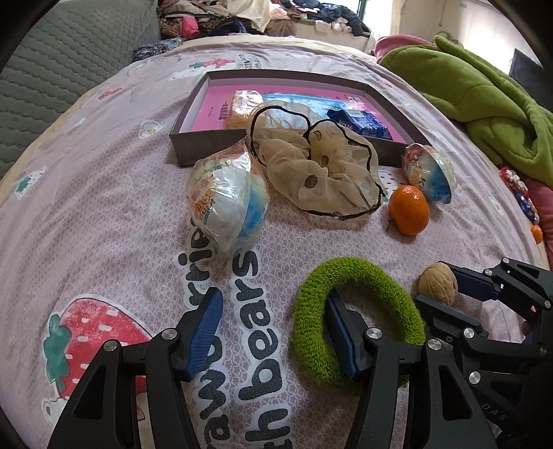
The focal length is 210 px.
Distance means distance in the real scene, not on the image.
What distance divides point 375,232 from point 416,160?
9.3 cm

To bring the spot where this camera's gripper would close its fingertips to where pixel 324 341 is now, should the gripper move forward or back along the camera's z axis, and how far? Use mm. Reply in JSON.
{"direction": "back", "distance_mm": 35}

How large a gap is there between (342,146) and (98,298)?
7.99 inches

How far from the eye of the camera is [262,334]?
0.337 feet

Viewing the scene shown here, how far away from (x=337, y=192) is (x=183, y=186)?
0.397 ft

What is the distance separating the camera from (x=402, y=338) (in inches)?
3.59

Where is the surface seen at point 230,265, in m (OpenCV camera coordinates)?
(-0.026, 0.017, 0.128)

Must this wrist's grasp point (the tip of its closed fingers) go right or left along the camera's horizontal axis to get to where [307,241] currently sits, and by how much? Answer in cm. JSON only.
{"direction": "right", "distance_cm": 2.2}

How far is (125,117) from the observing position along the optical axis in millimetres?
226

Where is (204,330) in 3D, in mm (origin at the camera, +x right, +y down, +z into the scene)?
(-31, 42, 85)

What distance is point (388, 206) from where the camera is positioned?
0.148 metres

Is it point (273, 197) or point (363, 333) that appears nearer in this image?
point (363, 333)

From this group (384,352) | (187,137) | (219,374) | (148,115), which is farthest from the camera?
(148,115)

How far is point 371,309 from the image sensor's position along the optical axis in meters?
0.109

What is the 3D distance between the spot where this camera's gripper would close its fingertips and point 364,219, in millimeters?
81

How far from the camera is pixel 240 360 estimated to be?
0.302ft

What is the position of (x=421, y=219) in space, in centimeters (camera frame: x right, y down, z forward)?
(10.8, -1.3, 12.8)

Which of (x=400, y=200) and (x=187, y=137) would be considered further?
(x=187, y=137)

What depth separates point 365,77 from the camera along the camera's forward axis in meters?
0.407

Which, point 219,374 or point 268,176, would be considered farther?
point 268,176

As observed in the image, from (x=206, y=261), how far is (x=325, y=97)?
0.317 metres

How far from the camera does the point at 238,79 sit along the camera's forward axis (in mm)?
287

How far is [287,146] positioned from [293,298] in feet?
0.304

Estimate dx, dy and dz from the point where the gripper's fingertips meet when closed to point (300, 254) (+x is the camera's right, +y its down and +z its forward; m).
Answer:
(0.017, -0.024, 0.001)

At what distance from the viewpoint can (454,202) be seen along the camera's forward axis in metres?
0.179

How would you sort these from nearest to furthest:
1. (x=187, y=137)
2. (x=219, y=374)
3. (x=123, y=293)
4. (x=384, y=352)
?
(x=384, y=352) → (x=219, y=374) → (x=123, y=293) → (x=187, y=137)

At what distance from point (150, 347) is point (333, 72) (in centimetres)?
58.8
